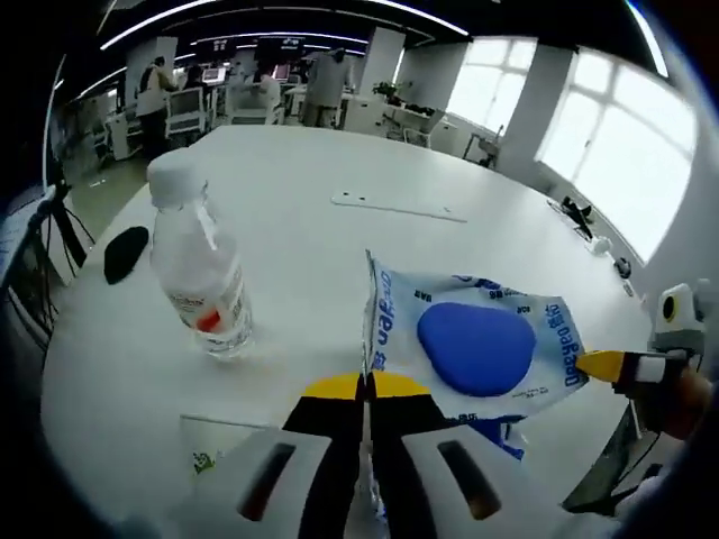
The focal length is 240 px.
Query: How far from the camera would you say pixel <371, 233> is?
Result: around 368 mm
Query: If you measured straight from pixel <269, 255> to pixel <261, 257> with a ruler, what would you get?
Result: around 11 mm
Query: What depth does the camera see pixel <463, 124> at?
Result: around 3172 mm
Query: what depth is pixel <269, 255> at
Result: around 285 mm
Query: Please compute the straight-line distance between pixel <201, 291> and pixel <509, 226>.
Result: around 669 mm
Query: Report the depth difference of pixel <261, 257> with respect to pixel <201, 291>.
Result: around 170 mm
